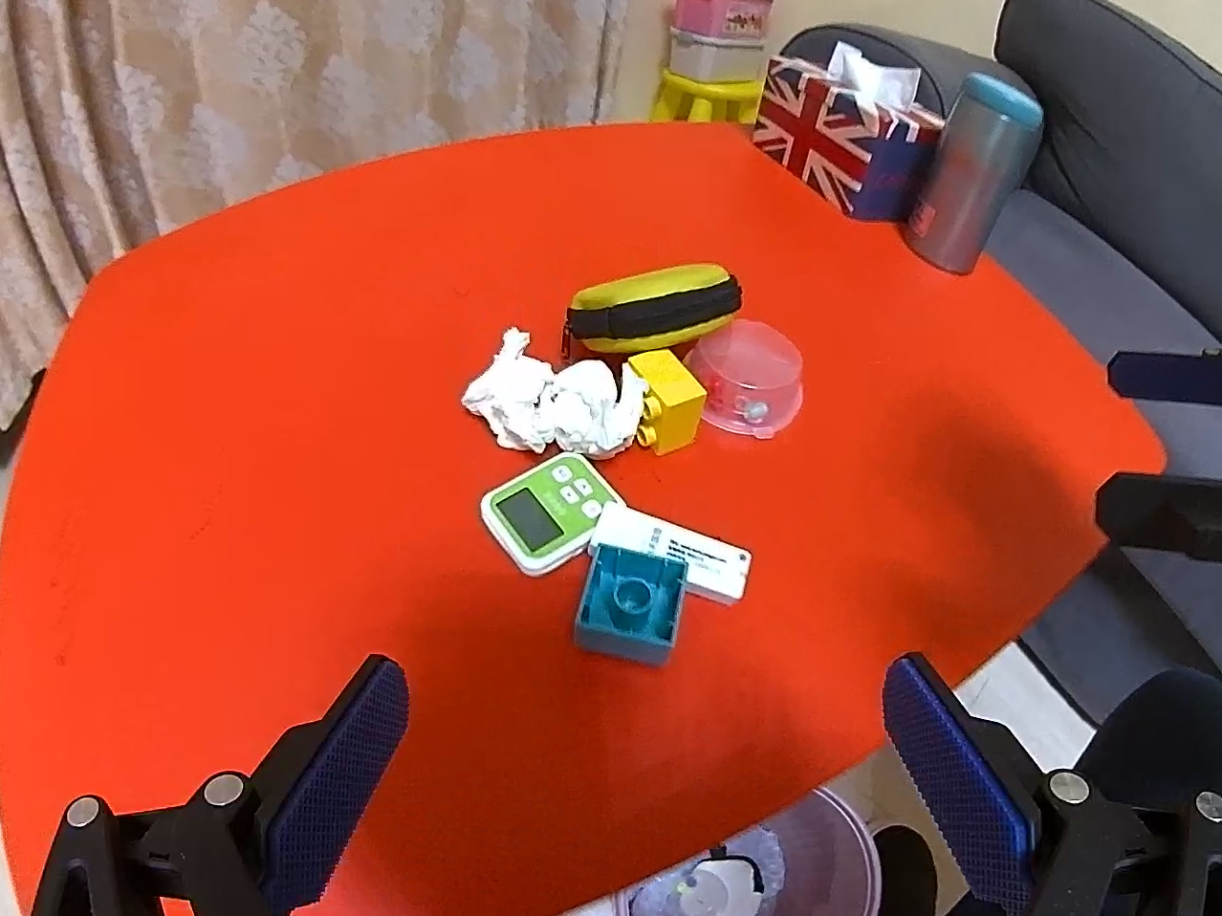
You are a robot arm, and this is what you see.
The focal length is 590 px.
Please estimate how far the table at (258, 389) lies from the crumpled tissue at (550, 408).
Options: 34 mm | 73 mm | 160 mm
160 mm
Work out how far the cup at (975, 174) is from the case at (655, 308).
Options: 301 mm | 478 mm | 190 mm
301 mm
Estimate the true distance between the bin at (751, 907) and the tissue box at (841, 131).
Options: 708 mm | 1469 mm
708 mm
I need the actual distance from the stick at (674, 554) to the bowl at (748, 380), not the on-screen one.
Options: 90 mm | 181 mm | 45 mm
90 mm
